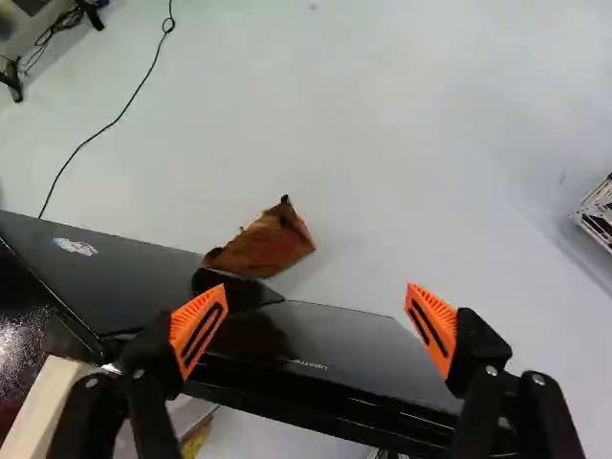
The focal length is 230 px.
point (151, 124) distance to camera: 1.41 meters
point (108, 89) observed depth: 1.54 meters
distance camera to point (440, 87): 1.14 meters
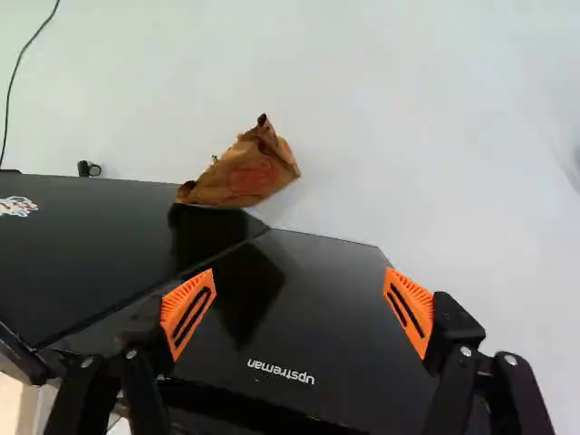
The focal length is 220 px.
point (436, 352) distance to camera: 0.11 meters
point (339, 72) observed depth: 0.85 meters
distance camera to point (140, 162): 1.07 meters
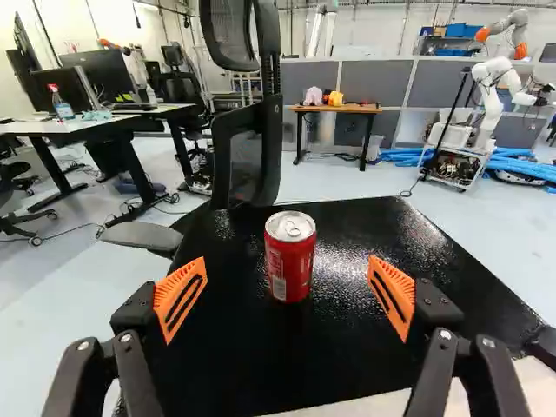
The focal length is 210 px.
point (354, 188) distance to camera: 2.29 meters
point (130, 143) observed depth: 1.55 meters
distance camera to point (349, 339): 0.23 meters
